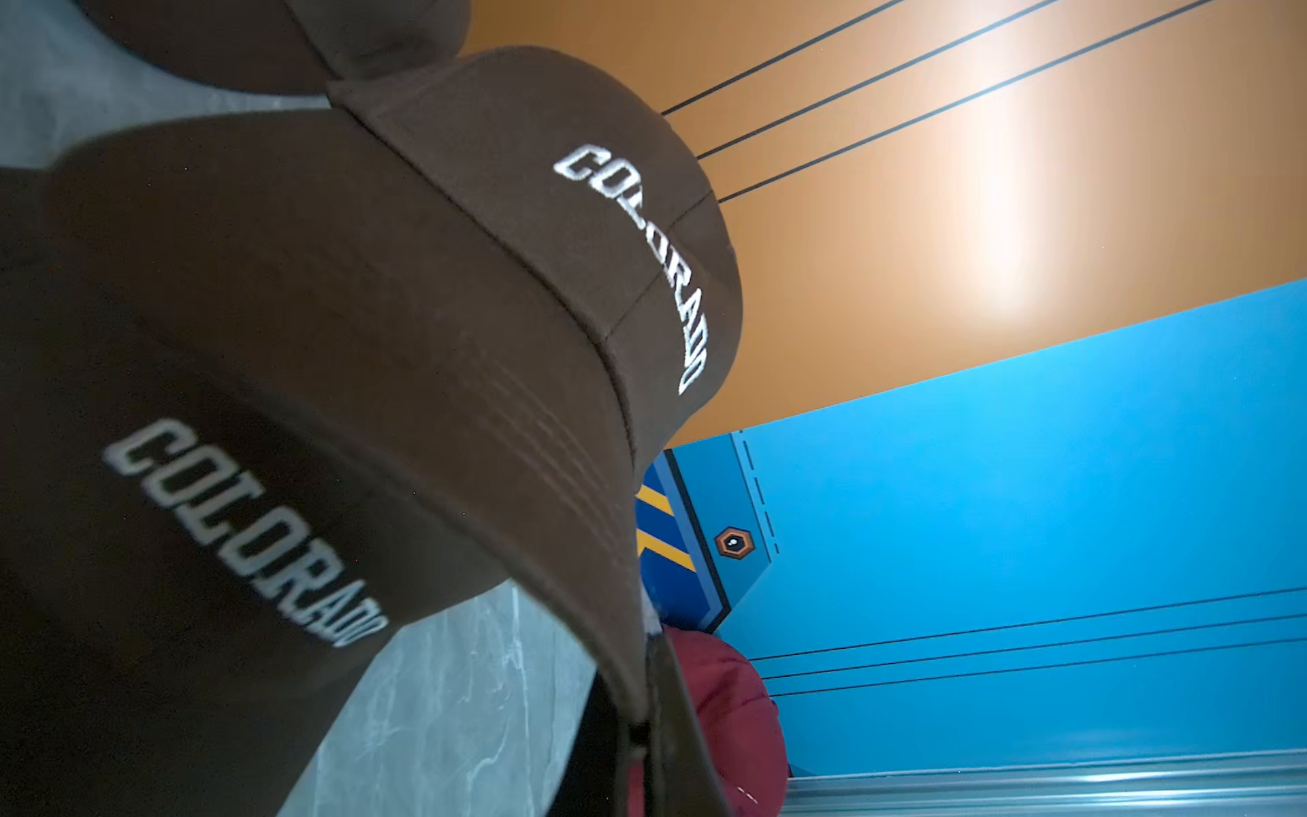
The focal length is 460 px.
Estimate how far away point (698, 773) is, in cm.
6.0
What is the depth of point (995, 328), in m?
0.401
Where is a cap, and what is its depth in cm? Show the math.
Pixel: (261, 46)
Opposite edges: (125, 47), (461, 47)
Apparent size = 461 - 125 = 336 px
Actual size ~ 16.1 cm
Depth = focal length * actual size / apparent size = 460 * 16.1 / 336 = 22.0 cm
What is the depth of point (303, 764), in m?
0.160
